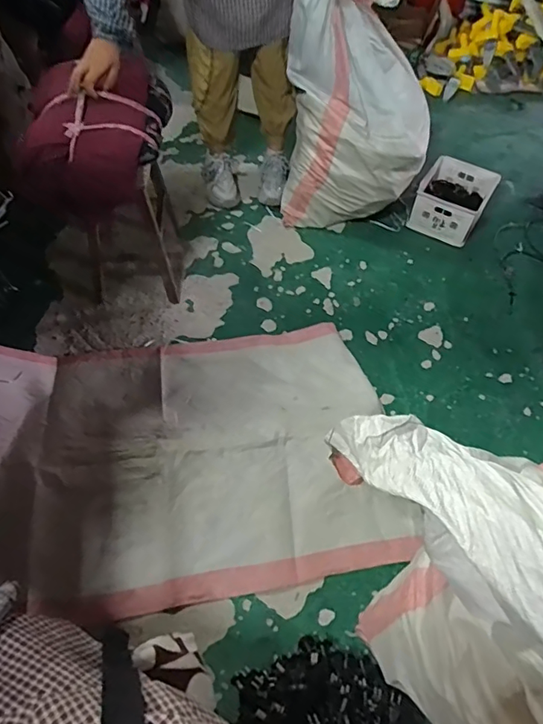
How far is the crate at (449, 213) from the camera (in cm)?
173.2
